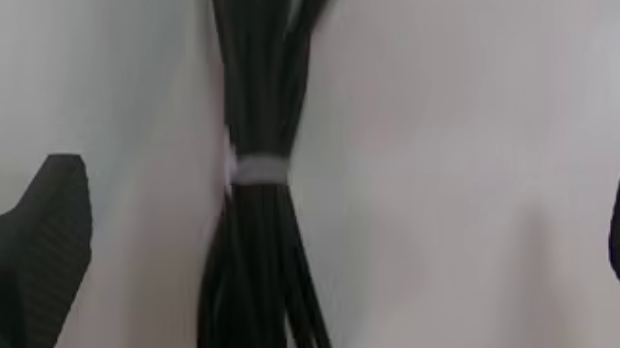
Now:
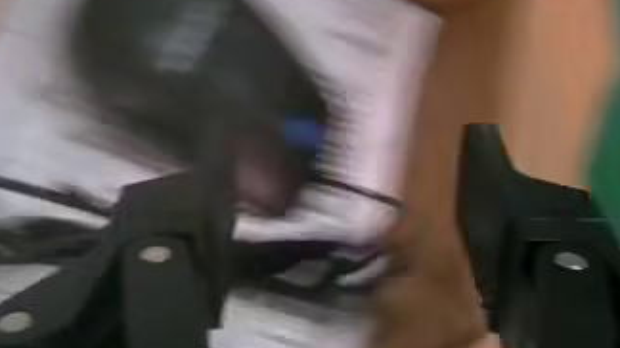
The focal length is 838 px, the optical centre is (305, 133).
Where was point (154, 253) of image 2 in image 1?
on the gripper
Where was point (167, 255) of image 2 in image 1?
on the gripper
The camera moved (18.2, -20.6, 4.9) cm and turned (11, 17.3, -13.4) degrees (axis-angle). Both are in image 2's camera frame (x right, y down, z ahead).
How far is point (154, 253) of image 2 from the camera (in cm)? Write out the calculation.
Match in image 1: it moves with the camera, so can't triangulate
Depth by eye ≈ 12.4 cm
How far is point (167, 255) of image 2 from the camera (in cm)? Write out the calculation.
Match in image 1: it moves with the camera, so can't triangulate
Depth by eye ≈ 12.3 cm
